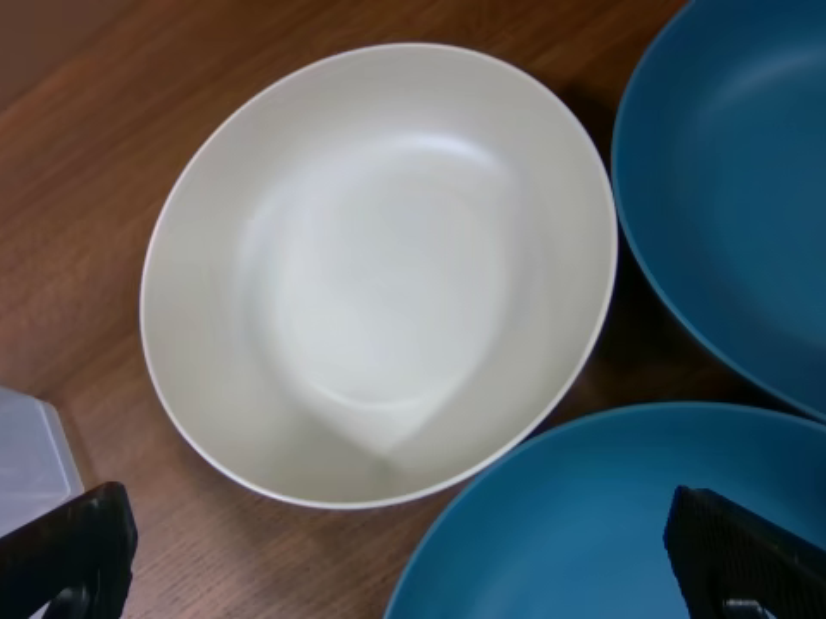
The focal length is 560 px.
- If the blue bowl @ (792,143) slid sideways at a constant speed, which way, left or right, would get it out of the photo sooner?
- Right
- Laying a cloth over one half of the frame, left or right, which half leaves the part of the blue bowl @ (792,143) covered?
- Right
